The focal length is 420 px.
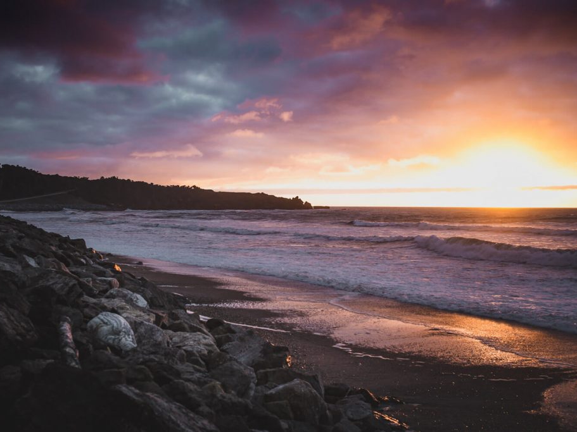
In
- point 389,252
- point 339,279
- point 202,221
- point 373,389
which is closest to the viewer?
point 373,389

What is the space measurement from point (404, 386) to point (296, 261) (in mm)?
10546

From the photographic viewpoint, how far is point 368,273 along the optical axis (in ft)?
39.3

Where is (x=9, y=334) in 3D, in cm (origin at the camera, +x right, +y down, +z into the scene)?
(-169, 72, 253)

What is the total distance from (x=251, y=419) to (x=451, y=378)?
8.70 feet

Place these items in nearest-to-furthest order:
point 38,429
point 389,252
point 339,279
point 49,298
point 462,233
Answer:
point 38,429 < point 49,298 < point 339,279 < point 389,252 < point 462,233

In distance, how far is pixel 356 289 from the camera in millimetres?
9773

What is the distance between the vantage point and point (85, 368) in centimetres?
256

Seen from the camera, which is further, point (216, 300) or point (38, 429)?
point (216, 300)

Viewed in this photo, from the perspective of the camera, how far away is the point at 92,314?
3323 millimetres

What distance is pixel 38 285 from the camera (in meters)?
3.65

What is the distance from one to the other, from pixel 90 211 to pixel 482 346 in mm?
75244

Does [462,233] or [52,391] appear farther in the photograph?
[462,233]

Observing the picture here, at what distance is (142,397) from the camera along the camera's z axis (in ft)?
7.30

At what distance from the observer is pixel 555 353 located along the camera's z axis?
18.0 feet

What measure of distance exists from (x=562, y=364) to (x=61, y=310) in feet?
17.7

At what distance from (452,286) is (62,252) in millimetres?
8549

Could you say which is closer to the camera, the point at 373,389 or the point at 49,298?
the point at 49,298

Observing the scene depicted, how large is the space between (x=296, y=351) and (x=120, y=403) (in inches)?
132

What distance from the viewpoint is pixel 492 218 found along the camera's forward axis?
195ft

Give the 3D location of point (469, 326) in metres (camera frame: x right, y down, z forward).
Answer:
(2.89, 1.77, 6.84)

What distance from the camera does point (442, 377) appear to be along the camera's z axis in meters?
4.52

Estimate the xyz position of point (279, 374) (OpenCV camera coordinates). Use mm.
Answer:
(-75, 1330, 3536)
